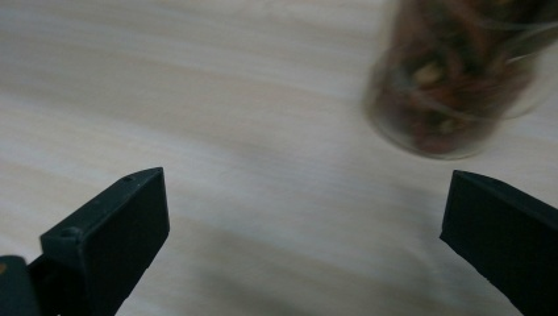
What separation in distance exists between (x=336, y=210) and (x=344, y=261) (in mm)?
20

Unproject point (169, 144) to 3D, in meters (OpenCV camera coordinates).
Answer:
(-0.052, -0.006, 0.137)

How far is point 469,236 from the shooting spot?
0.08 metres

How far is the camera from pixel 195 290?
103 mm

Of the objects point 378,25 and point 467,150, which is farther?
point 378,25

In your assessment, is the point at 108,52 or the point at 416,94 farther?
the point at 108,52

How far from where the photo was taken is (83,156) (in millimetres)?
136

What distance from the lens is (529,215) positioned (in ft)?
0.20

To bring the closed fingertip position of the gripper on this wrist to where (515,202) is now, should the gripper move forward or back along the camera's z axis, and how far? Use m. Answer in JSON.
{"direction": "back", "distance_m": 0.047}

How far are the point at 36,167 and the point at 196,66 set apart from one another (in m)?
0.09

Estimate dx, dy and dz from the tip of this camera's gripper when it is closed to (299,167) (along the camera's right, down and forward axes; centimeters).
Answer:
(0.0, -0.2, 1.4)

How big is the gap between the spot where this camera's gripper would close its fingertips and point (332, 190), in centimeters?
1.7

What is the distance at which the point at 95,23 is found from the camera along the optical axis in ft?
0.63

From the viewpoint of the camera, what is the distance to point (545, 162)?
0.12 metres

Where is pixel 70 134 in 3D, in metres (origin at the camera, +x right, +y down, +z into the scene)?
(-0.105, -0.011, 0.143)

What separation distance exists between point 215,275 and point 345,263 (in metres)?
0.05

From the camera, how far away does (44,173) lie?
0.13 meters

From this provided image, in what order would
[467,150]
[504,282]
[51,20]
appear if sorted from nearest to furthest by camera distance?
1. [504,282]
2. [467,150]
3. [51,20]

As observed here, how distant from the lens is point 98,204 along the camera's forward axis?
63 mm

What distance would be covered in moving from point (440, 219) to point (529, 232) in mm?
51

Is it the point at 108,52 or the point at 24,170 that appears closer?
the point at 24,170

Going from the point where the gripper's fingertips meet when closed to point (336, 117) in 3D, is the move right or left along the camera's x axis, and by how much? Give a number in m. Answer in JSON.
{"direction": "right", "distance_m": 0.019}

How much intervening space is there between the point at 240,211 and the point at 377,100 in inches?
3.03

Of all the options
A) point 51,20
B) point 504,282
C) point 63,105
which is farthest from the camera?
point 51,20

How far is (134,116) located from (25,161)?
0.05m

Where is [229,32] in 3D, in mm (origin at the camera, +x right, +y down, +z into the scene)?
(-31, -78, 178)

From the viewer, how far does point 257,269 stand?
10.6cm
